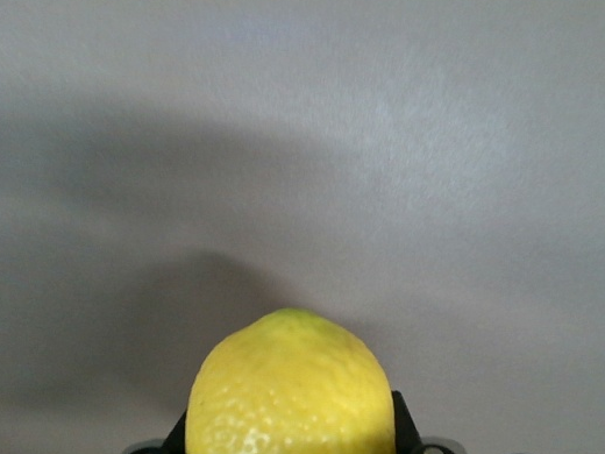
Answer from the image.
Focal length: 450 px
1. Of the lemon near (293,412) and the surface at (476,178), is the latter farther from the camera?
Yes.
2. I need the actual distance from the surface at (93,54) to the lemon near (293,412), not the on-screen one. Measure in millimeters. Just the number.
155
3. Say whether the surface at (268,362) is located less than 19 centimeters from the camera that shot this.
Yes.
